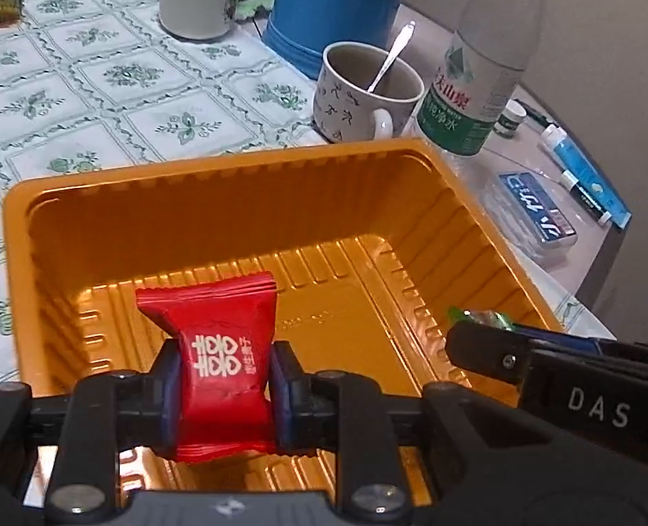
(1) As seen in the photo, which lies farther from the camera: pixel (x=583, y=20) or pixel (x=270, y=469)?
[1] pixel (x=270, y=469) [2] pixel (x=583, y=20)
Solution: [2] pixel (x=583, y=20)
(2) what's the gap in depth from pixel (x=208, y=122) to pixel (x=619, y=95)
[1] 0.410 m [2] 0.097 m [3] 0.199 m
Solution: [1] 0.410 m
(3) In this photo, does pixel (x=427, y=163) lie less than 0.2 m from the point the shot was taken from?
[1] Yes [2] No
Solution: [2] No
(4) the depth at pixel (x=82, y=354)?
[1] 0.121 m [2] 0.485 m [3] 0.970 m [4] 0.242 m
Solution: [4] 0.242 m
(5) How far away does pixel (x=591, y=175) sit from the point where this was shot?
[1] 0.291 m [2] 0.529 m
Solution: [2] 0.529 m
